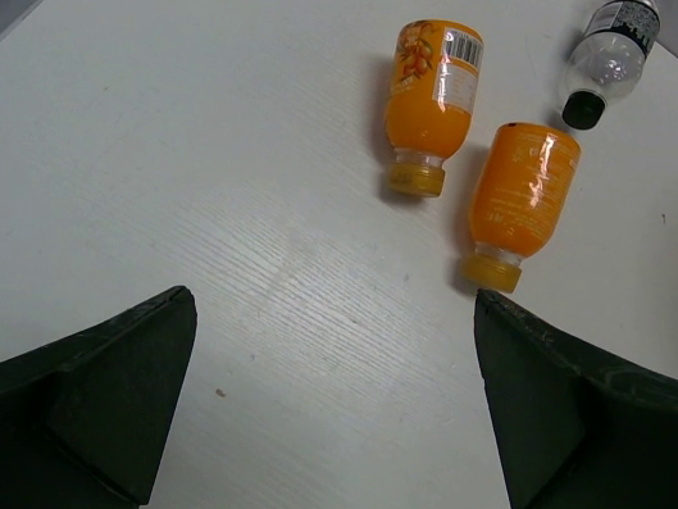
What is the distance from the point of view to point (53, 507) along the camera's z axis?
0.084m

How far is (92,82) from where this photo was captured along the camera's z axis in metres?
0.347

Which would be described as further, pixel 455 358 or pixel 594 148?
pixel 594 148

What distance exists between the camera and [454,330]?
14.78 inches

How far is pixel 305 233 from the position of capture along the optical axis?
1.189 feet

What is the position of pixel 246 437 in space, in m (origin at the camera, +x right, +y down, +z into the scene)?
(-0.059, 0.118, 0.327)

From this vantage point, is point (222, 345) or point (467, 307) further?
point (467, 307)

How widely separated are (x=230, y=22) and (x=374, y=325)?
252 millimetres

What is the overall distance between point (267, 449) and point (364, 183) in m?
0.198

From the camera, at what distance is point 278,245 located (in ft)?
1.168

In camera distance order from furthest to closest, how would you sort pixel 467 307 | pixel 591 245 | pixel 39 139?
pixel 591 245, pixel 467 307, pixel 39 139

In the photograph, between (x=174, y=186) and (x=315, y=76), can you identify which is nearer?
(x=174, y=186)

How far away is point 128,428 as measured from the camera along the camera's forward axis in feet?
0.359

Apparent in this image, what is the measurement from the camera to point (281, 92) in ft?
1.241

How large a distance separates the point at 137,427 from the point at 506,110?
39.8cm

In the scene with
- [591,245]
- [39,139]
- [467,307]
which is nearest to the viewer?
[39,139]

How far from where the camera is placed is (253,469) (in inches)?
12.76

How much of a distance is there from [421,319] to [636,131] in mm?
284

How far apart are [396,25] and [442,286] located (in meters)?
0.221

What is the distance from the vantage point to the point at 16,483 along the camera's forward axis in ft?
0.245

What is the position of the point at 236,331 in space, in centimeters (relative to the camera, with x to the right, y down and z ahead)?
(-6.8, 5.1, 33.8)

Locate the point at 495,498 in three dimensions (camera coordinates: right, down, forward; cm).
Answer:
(11.2, 17.4, 35.9)

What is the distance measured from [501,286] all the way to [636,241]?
166 millimetres
